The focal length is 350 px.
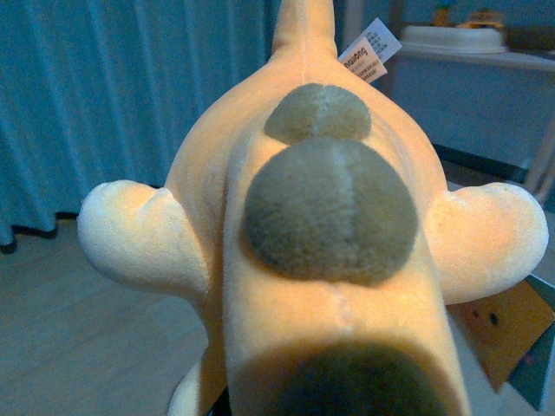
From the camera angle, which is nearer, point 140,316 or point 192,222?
point 192,222

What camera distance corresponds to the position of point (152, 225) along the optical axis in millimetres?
116

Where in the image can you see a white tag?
(368, 49)

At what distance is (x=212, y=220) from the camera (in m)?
0.106

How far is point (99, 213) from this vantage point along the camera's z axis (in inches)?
4.66

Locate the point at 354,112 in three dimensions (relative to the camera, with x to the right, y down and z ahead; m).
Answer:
(0.015, -0.020, 0.068)

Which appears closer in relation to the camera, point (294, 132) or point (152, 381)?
point (294, 132)

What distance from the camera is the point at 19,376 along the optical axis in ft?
2.131

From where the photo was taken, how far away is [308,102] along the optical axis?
0.218 feet

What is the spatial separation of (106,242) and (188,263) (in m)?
0.029

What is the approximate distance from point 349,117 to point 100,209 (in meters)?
0.093

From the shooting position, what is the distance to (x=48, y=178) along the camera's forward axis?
986 mm

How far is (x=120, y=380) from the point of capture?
25.32 inches

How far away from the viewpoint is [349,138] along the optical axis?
0.068 metres

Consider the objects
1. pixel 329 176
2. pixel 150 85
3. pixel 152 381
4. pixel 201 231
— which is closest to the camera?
pixel 329 176

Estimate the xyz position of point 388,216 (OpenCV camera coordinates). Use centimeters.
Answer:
(1.8, 0.1, 5.5)

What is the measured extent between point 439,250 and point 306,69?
84mm
